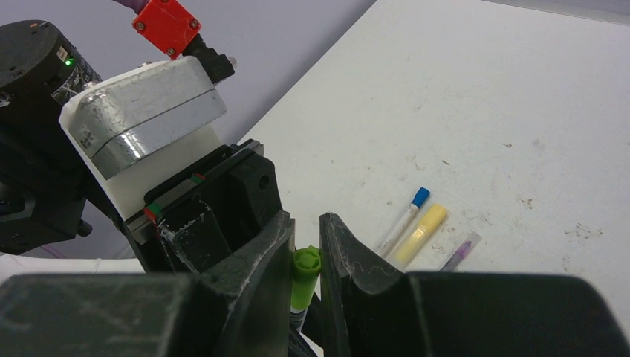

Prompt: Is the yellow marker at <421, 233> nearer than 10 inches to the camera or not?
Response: no

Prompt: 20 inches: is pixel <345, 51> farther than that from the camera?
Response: yes

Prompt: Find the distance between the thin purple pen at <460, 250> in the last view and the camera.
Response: 17.2 inches

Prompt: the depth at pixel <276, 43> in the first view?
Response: 27.1 inches

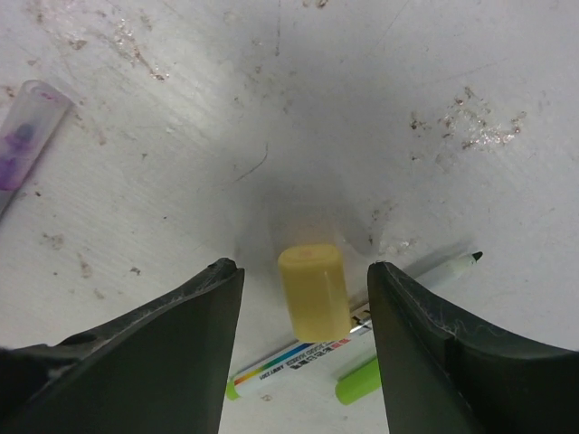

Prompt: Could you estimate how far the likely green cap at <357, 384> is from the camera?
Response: 7.2 inches

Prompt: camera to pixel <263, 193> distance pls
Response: 5.7 inches

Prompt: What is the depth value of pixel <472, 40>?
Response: 4.5 inches

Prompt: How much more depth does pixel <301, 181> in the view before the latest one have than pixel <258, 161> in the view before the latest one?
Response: 17.2 inches

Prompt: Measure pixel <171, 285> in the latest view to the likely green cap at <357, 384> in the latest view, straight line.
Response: 3.8 inches

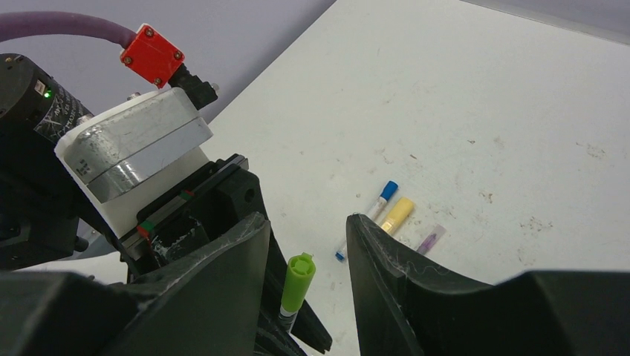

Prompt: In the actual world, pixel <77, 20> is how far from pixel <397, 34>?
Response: 25.3 inches

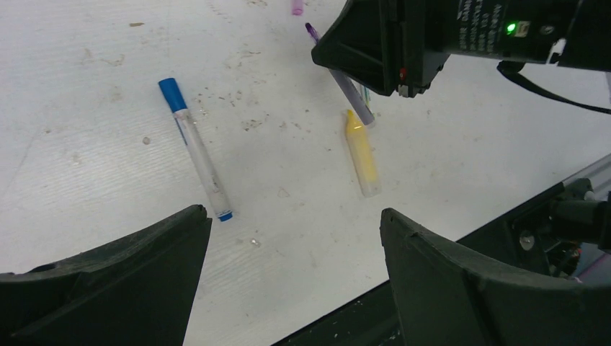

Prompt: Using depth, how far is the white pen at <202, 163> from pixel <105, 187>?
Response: 3.4 inches

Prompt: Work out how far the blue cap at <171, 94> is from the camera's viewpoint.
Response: 11.4 inches

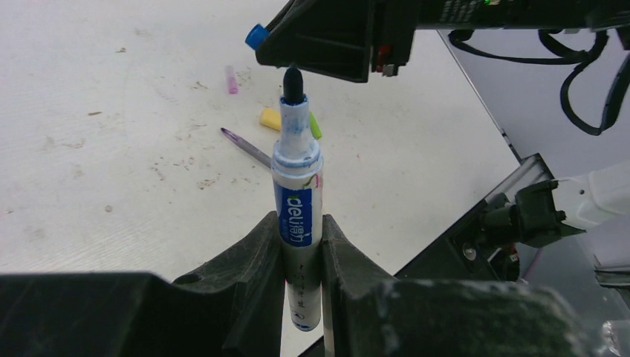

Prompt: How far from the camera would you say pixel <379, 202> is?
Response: 19.3 inches

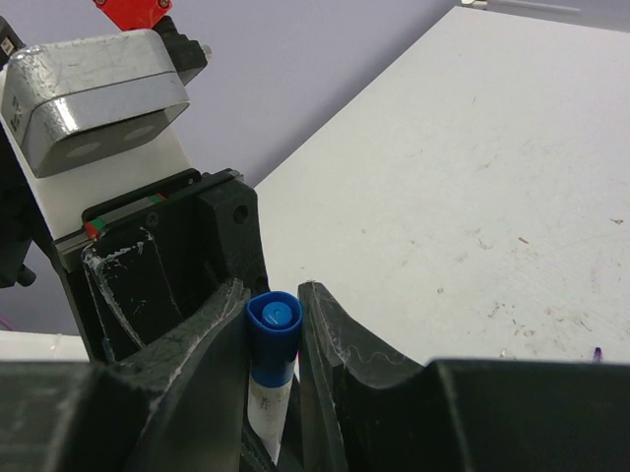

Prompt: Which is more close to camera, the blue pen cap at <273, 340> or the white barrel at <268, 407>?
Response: the blue pen cap

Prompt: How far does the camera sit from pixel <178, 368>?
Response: 2.8 inches

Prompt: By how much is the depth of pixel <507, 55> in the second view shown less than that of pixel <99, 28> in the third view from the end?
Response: 6.4 inches

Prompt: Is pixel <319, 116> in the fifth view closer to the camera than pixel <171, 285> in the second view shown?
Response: no

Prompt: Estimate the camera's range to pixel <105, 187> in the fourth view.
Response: 11.0 inches

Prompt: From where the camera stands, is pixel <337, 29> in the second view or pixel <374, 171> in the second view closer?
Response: pixel <337, 29> in the second view

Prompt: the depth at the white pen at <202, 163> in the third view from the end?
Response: 12.0 inches

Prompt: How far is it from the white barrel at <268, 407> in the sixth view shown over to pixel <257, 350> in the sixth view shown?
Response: 1.4 inches

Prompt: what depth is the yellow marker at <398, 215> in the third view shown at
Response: 18.5 inches

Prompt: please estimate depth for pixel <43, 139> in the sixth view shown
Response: 4.0 inches

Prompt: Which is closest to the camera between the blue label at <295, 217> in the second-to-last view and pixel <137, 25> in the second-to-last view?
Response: the blue label at <295, 217> in the second-to-last view

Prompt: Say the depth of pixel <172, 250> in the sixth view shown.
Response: 6.2 inches

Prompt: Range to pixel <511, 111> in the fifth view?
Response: 29.6 inches

